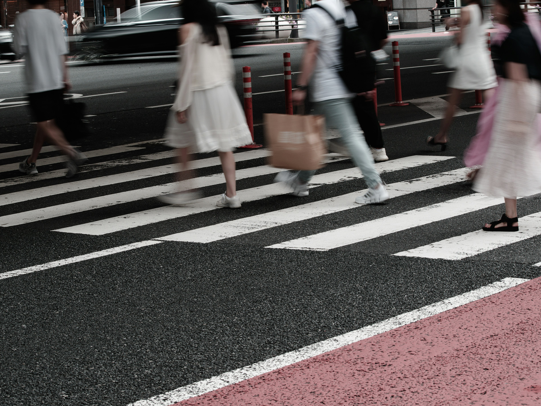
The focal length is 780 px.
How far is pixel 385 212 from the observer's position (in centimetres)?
615

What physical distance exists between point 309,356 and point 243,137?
3.22 m

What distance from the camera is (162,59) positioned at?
77.9ft

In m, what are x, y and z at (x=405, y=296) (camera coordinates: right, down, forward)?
(0.72, 0.50, 4.15)

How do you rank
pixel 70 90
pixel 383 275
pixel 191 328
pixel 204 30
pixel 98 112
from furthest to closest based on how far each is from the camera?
pixel 70 90 → pixel 98 112 → pixel 204 30 → pixel 383 275 → pixel 191 328

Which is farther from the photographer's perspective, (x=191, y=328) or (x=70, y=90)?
(x=70, y=90)

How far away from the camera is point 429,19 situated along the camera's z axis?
1678 inches

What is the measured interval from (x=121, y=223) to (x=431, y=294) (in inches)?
115

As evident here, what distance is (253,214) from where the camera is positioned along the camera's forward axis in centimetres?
633

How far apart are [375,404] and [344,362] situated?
42 centimetres

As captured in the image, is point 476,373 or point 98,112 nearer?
point 476,373

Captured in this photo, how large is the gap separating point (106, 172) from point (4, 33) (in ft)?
69.3

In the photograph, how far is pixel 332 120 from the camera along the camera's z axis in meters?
6.33

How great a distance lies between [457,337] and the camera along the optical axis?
3515mm

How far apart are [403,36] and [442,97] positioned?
848 inches

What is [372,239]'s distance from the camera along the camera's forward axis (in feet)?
17.6

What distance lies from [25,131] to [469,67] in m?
6.99

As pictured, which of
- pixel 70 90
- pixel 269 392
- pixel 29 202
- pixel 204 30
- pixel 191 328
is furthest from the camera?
pixel 70 90

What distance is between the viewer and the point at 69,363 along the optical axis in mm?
3476

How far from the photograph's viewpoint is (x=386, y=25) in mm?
8006

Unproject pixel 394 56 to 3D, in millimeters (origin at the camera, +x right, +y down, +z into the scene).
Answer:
(2033, -2402, 12747)

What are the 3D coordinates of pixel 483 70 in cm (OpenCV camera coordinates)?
(225, -139, 818)

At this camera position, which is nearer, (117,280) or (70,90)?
(117,280)
